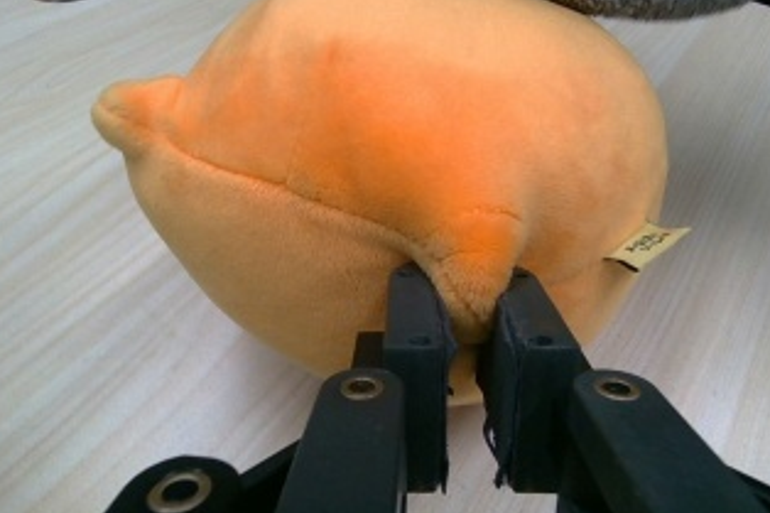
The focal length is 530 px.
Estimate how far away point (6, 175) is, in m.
0.219
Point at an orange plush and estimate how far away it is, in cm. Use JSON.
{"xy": [400, 123], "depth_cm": 9.7}
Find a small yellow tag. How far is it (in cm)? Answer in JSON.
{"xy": [653, 239], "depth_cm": 11.4}
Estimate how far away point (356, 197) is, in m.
0.093
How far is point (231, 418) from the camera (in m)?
0.160
